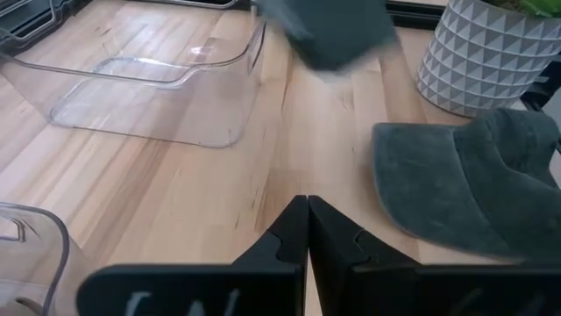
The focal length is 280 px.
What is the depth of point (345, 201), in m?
0.27
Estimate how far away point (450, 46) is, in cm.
32.8
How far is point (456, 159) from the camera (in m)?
0.27
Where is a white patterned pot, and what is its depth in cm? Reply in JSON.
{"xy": [493, 47], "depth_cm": 29.6}
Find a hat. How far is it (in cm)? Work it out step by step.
Position in the image: (449, 203)
Opposite edges: (465, 125), (468, 250)
Span in pixels = √((468 - 465)² + (250 - 125)²) = 125 px
Actual span ≈ 11.8 cm
Depth = focal length × actual span / span in pixels = 280 × 11.8 / 125 = 26.4 cm
